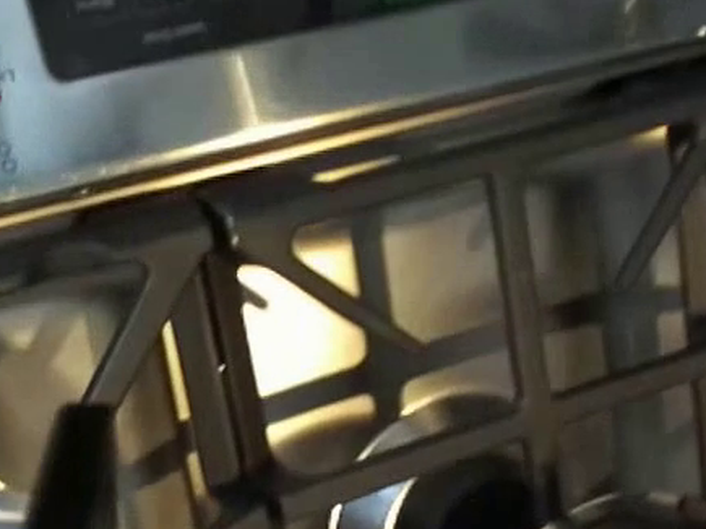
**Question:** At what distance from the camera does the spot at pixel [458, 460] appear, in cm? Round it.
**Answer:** 48 cm.

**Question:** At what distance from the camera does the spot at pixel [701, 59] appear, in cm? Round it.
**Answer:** 48 cm.

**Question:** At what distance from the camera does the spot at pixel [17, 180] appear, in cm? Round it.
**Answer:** 36 cm.

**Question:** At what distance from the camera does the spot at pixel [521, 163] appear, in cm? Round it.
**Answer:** 44 cm.

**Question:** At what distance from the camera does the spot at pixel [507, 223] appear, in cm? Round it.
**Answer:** 43 cm.

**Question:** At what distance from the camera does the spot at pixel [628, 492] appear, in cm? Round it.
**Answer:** 52 cm.

